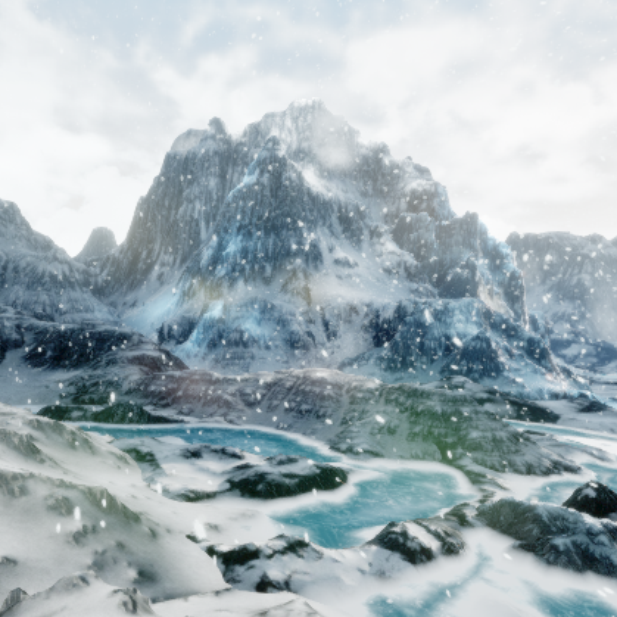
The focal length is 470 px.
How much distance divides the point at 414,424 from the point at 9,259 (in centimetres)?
3392

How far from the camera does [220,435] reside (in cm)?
1296

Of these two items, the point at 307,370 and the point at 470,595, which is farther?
the point at 307,370

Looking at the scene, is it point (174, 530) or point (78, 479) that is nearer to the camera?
point (174, 530)

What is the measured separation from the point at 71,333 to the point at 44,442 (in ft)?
40.0

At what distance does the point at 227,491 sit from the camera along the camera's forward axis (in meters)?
7.73

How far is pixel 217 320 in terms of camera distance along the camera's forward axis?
26931 mm

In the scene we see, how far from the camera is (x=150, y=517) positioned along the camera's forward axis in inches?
227

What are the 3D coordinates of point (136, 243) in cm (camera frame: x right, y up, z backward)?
(-1807, 670, -4800)

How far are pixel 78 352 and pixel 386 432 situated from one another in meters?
12.5

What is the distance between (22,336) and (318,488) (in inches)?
676

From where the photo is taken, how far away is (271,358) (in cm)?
2529

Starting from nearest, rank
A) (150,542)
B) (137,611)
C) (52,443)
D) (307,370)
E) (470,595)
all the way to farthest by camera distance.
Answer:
(137,611)
(150,542)
(470,595)
(52,443)
(307,370)

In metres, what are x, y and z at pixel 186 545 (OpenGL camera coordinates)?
(-1.49, -2.87, -5.44)

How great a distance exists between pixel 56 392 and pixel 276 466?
33.0 feet

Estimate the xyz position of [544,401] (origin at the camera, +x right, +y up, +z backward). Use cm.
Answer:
(962, -389, -2032)

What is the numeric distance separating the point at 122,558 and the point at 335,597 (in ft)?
7.67

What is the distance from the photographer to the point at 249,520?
683cm

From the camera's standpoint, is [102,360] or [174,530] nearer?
[174,530]

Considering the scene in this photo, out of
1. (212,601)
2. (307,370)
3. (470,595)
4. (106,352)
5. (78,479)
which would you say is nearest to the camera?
(212,601)

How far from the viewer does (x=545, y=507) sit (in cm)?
736

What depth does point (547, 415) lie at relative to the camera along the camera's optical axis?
1798 cm

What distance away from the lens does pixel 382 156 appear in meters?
54.3
